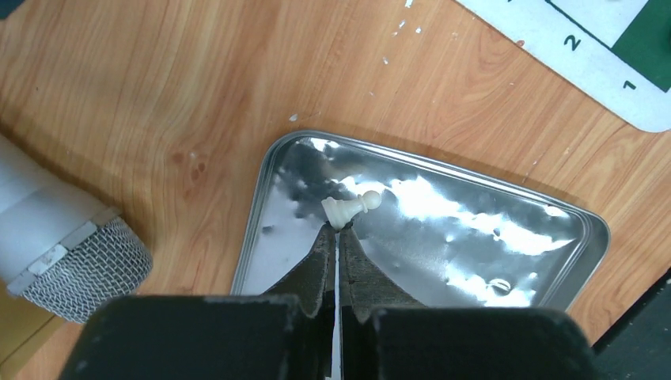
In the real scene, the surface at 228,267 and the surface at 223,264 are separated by 0.003 m, point to point.
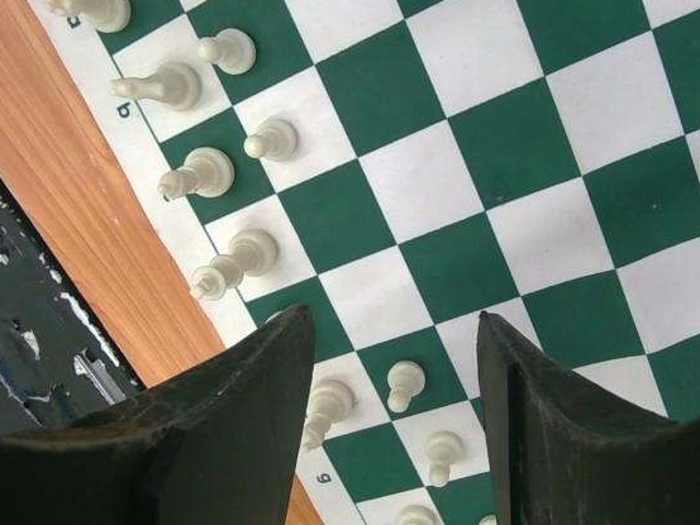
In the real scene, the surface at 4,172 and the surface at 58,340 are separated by 0.082 m, point to point.
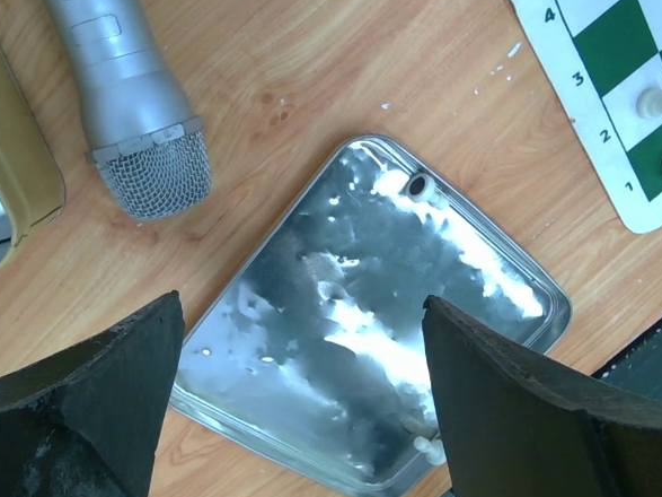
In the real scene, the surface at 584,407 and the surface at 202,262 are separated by 0.207 m, point to point.
